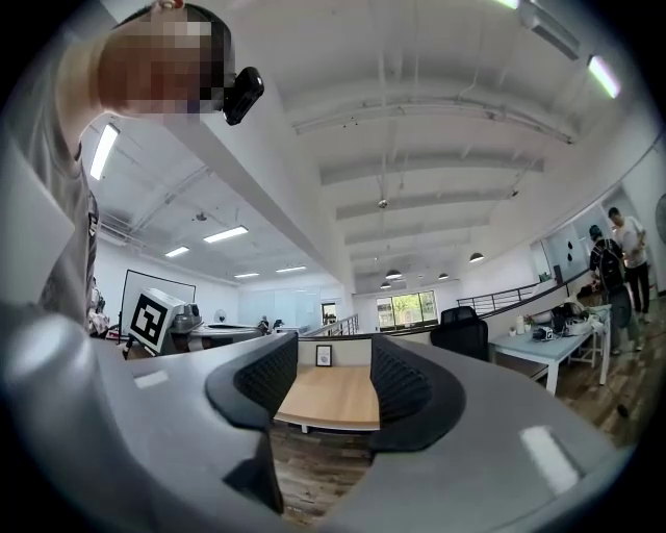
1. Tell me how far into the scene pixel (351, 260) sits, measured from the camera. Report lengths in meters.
~6.340 m.
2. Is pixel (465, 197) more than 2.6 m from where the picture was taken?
Yes.
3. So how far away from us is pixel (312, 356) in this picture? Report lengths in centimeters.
~137.6 cm.
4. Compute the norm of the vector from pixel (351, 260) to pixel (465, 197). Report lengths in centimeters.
~449.5 cm.
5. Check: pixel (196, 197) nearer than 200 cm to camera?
No.
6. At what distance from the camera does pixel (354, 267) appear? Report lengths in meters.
~6.540 m.
